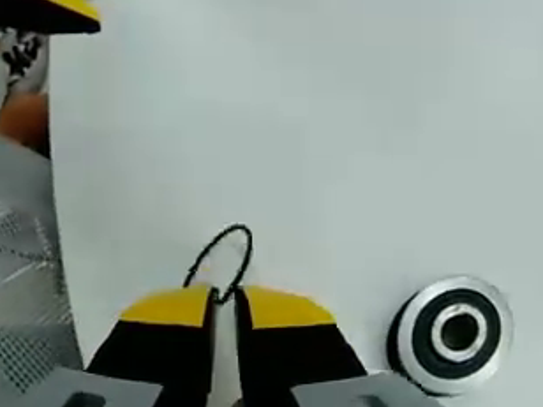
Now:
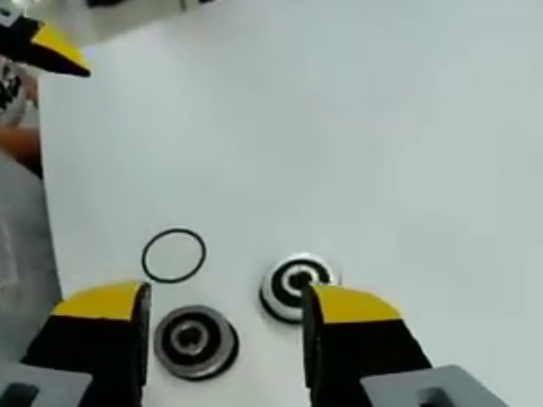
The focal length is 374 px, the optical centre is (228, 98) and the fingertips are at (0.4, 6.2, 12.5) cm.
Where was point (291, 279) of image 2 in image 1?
[447, 323]
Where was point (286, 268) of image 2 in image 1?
[440, 306]
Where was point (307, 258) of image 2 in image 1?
[465, 287]
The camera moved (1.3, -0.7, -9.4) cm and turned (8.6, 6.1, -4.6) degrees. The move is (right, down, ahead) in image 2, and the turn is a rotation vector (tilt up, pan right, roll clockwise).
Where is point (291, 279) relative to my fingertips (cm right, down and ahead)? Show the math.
Same point in image 1: (447, 323)
Lens distortion: too large to triangulate
Depth by eye ≈ 17.8 cm
Right of the camera ≈ 3.3 cm
Down from the camera ≈ 9.5 cm
Offset = (right, down, depth) - fingertips = (3.3, 9.5, 17.8) - (0.4, 6.2, 12.5) = (2.9, 3.3, 5.3) cm
Would the fingertips close on that exact spot? no
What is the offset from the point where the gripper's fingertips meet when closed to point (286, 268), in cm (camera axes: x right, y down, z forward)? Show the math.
Same point in image 1: (440, 306)
Lens distortion: too large to triangulate
Depth by eye ≈ 18.5 cm
Right of the camera ≈ 3.1 cm
Down from the camera ≈ 9.2 cm
Offset = (right, down, depth) - fingertips = (3.1, 9.2, 18.5) - (0.4, 6.2, 12.5) = (2.7, 3.0, 6.0) cm
Would the fingertips close on that exact spot? no
